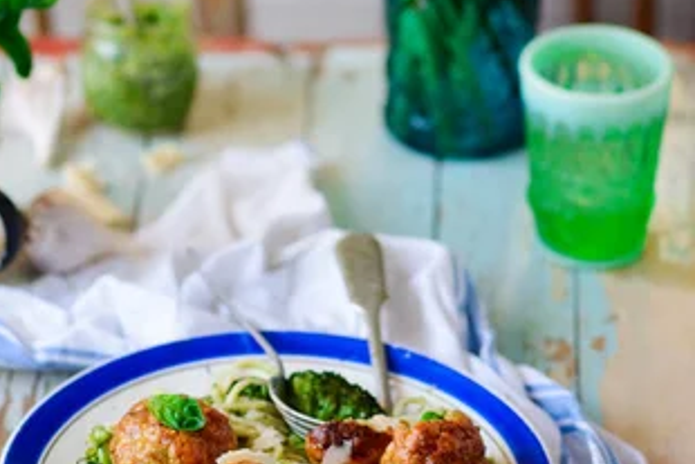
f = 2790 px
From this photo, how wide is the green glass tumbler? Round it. Approx. 8 centimetres
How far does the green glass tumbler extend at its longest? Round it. Approx. 14 centimetres
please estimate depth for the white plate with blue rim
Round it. Approx. 147 centimetres
